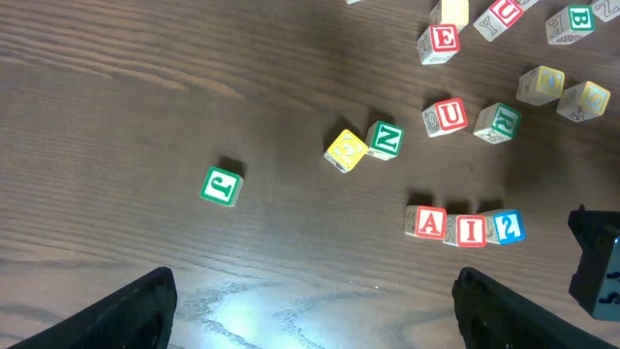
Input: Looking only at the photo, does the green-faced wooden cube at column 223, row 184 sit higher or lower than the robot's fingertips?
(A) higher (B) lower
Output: A
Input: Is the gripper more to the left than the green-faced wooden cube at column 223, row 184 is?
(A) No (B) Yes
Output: A
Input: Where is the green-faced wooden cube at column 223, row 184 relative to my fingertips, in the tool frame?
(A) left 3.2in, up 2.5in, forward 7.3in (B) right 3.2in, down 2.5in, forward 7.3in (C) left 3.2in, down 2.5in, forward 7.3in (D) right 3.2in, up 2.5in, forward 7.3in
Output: C
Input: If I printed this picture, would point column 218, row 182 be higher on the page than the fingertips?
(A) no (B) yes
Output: B
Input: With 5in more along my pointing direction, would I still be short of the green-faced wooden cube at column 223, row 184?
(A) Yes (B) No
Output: A
